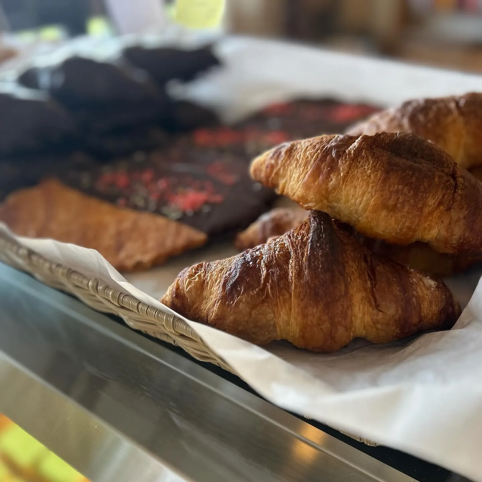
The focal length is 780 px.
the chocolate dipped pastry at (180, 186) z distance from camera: 56.9 centimetres.
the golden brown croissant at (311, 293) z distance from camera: 39.3 centimetres.
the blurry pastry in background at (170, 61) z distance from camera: 68.6 centimetres.
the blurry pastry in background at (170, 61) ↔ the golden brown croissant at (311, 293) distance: 36.0 centimetres.
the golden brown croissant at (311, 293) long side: 14.9 centimetres.
